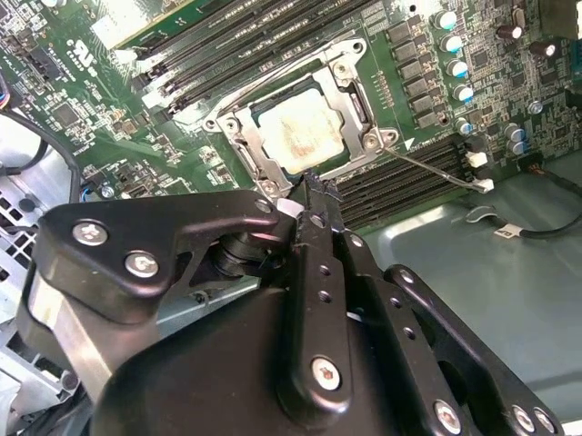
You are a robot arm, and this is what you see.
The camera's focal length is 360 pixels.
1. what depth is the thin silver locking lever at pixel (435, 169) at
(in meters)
around 0.228m
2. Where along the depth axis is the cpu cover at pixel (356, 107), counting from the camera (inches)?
around 8.0in
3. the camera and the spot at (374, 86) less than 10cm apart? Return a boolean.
false
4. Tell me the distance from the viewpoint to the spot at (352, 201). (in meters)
around 0.243m
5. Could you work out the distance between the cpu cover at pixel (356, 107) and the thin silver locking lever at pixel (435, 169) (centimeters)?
around 6.8cm
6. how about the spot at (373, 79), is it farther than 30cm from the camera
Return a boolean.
false
